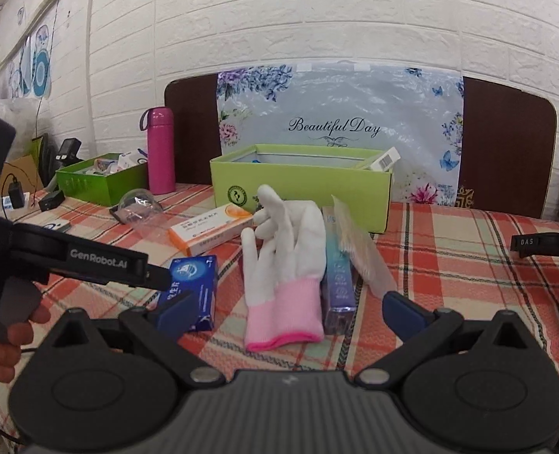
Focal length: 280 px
**Question:** Tell me the distance from the viewpoint to the spot at pixel 424,356.
**Answer:** 61 millimetres, roughly.

**Question:** Tell me the distance from the viewpoint to the spot at pixel 502,156.
**Answer:** 398 millimetres, roughly.

**Question:** Tell me the distance from the viewpoint to the spot at pixel 394,428.
**Answer:** 39 millimetres, roughly.

**Question:** Tell me the distance from the viewpoint to the spot at pixel 140,83.
**Answer:** 642 millimetres, roughly.

**Question:** Tell me the distance from the viewpoint to the spot at pixel 107,254.
**Answer:** 141 millimetres, roughly.

**Question:** Tell me the distance from the viewpoint to the spot at pixel 79,70.
**Answer:** 704 millimetres, roughly.

